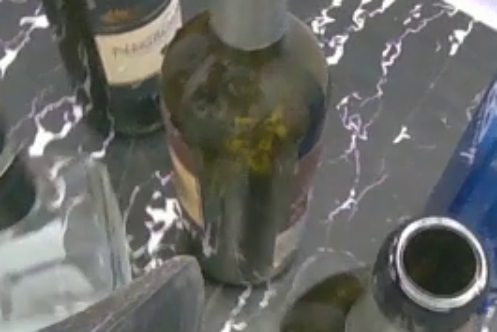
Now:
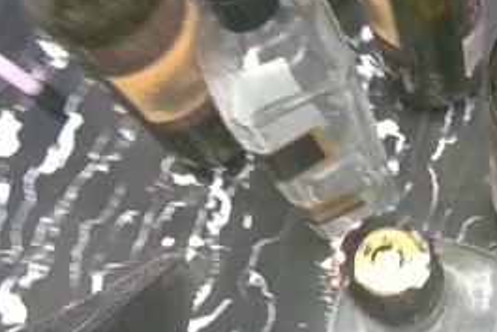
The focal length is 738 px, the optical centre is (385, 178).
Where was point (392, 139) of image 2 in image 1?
hidden
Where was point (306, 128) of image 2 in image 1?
out of view
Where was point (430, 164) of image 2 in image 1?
out of view
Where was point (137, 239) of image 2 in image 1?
out of view
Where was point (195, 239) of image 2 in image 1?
out of view
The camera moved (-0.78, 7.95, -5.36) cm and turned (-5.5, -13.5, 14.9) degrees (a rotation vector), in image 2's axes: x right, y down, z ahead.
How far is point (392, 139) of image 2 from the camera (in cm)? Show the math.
In image 1: hidden, so can't triangulate
Depth ≈ 52.7 cm
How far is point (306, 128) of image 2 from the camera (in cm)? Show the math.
In image 1: out of view, so can't triangulate
Depth ≈ 35.2 cm
